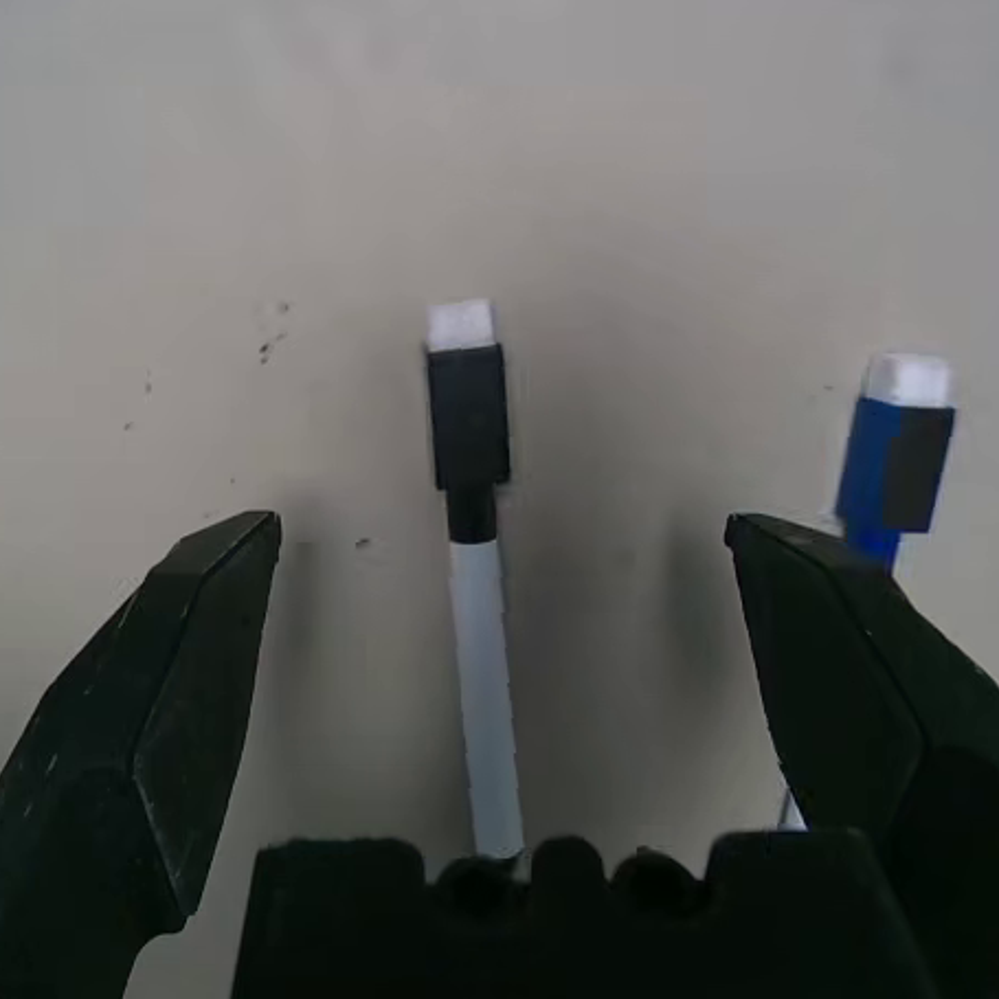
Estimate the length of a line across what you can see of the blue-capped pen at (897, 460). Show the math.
True span ≈ 1.6 cm
Edges: (849, 449), (941, 470)
Apparent span = √((941 − 849)² + (470 − 449)²) = 94 px
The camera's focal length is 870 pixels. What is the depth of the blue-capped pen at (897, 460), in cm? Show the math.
Depth = focal length × true span ÷ apparent span = 870 × 1.6 ÷ 94 = 14.8 cm
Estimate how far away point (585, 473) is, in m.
0.155
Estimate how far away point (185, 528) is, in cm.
15.1
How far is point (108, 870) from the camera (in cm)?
7.5
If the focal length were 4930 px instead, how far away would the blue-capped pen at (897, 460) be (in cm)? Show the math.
Depth = focal length × true span ÷ apparent span = 4930 × 1.6 ÷ 94 = 83.9 cm
